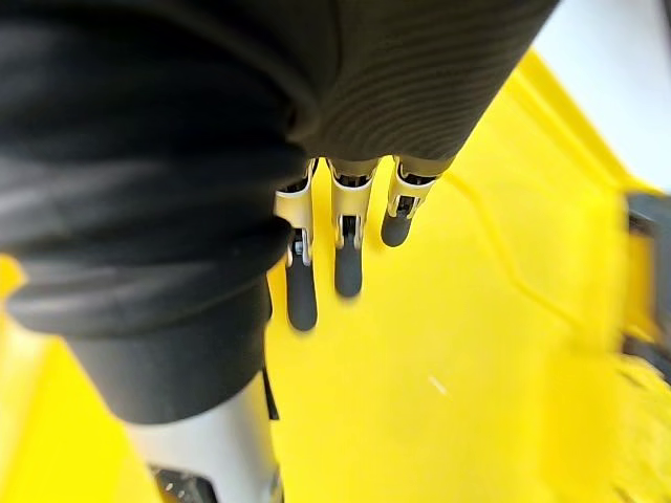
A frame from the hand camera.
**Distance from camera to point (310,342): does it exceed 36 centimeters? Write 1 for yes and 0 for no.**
0

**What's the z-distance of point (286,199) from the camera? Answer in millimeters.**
Roughly 139 millimeters

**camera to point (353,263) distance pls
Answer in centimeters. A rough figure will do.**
Roughly 16 centimeters

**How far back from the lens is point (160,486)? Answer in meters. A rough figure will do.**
Roughly 0.06 meters

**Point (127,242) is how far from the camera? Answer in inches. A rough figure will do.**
Roughly 2 inches

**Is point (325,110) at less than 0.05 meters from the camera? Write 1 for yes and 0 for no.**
0

